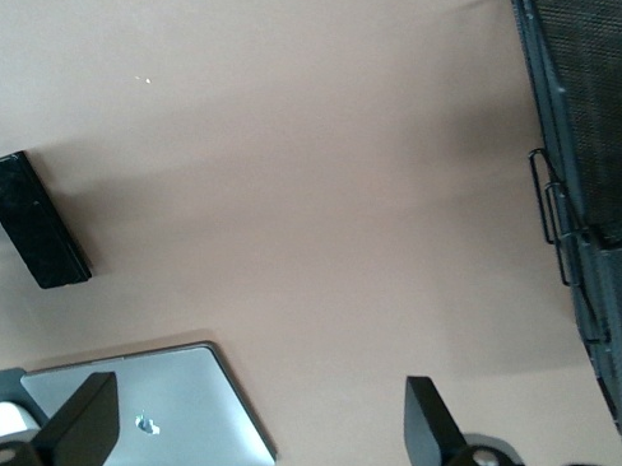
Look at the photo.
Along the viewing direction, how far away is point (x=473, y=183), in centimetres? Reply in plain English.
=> Approximately 43.2 centimeters.
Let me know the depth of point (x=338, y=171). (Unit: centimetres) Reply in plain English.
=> Estimated at 44.7 centimeters.
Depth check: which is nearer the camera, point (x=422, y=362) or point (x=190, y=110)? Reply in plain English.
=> Closer: point (x=190, y=110)
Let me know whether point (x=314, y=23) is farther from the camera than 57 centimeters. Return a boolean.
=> False
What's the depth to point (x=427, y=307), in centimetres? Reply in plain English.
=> About 50.5 centimeters from the camera.
